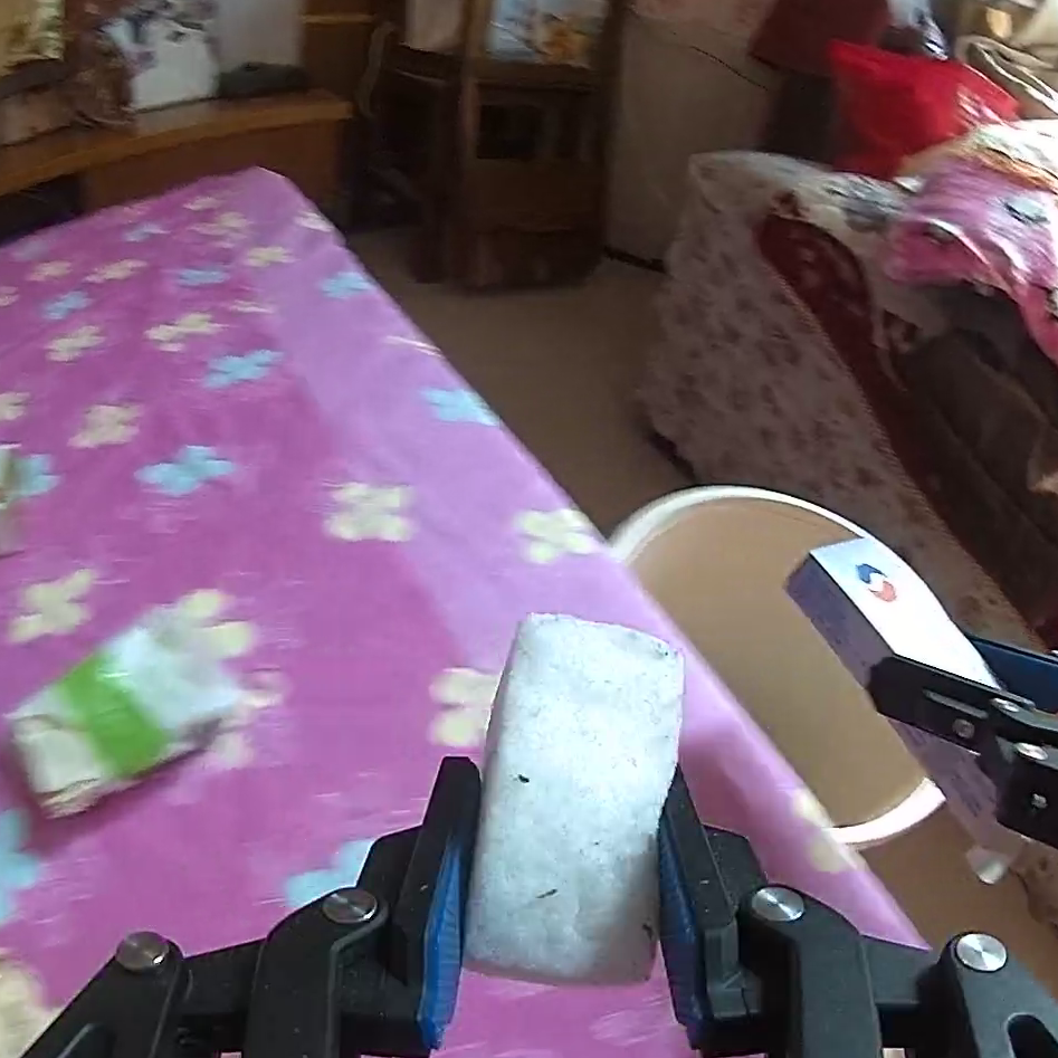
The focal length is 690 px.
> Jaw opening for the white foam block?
Roughly 27 mm.
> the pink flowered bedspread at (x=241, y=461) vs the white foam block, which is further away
Probably the pink flowered bedspread.
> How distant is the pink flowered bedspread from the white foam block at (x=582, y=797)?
Somewhere around 269 mm.
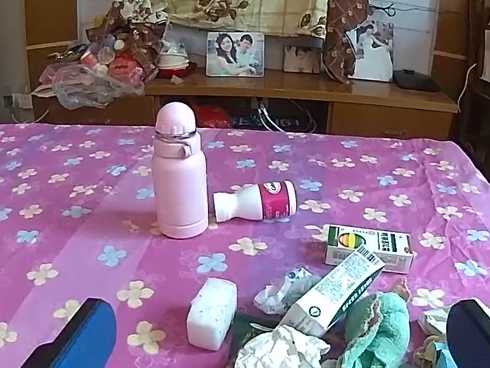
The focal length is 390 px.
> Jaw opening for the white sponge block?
Roughly 39 mm.
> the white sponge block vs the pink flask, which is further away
Probably the pink flask.
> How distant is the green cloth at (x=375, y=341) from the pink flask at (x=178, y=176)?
Somewhere around 286 mm.
